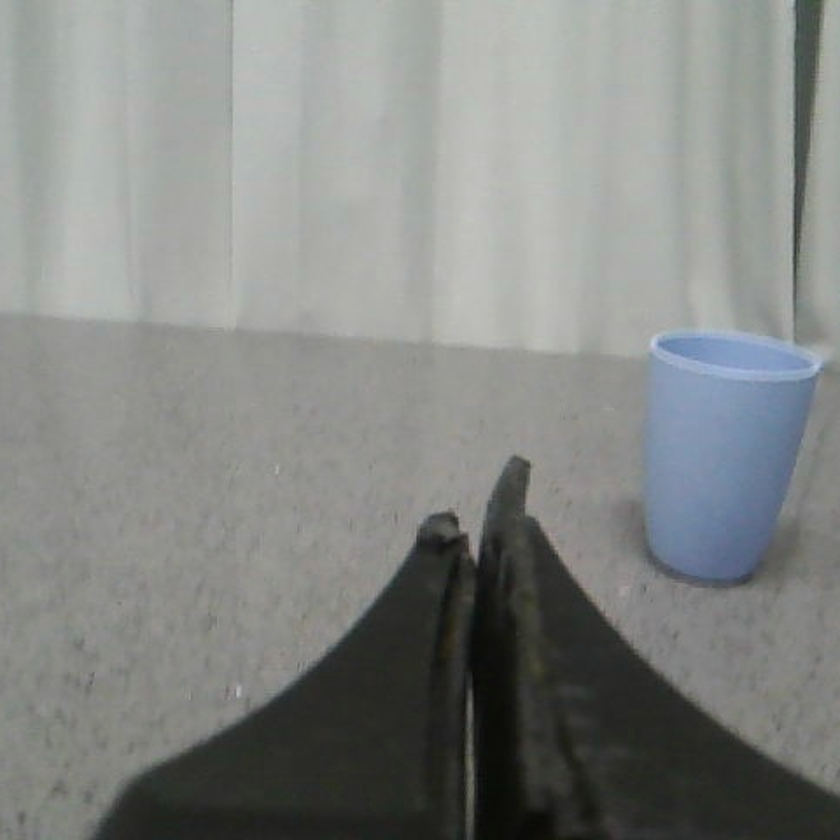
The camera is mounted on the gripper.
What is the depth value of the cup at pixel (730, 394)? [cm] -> 37.4 centimetres
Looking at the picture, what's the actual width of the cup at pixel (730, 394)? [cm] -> 6.7 centimetres
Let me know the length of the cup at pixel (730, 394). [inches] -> 4.9 inches
